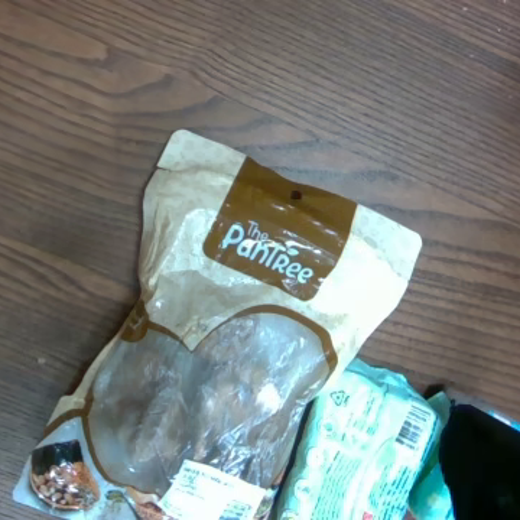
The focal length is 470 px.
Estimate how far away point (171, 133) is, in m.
0.273
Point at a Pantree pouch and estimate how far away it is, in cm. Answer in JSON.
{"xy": [278, 266], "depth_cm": 25.2}
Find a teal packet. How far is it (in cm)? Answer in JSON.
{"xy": [370, 428], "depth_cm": 27.0}
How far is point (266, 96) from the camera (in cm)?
27.6
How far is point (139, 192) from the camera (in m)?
0.273
